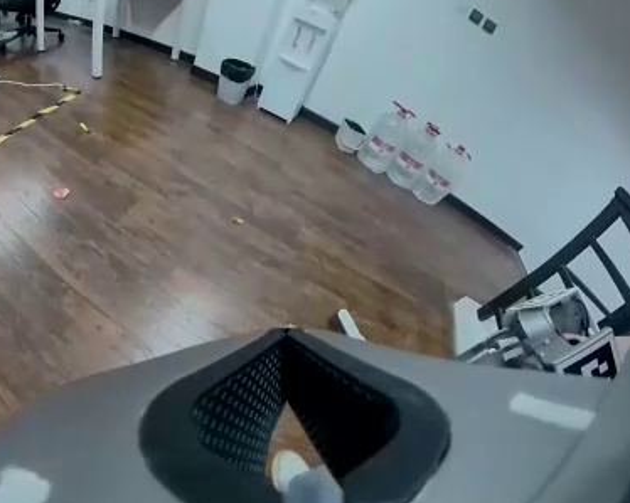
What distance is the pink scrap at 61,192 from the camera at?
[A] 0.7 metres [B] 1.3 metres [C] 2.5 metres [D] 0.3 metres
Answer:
[A] 0.7 metres
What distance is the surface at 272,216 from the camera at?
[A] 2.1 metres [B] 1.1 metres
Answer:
[B] 1.1 metres
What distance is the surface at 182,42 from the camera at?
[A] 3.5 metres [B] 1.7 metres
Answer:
[B] 1.7 metres
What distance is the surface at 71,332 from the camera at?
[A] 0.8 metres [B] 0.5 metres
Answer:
[B] 0.5 metres
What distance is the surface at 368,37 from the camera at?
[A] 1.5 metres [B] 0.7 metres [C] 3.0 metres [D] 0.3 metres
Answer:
[A] 1.5 metres
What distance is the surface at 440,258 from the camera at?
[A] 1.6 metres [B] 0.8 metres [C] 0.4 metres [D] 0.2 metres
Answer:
[A] 1.6 metres
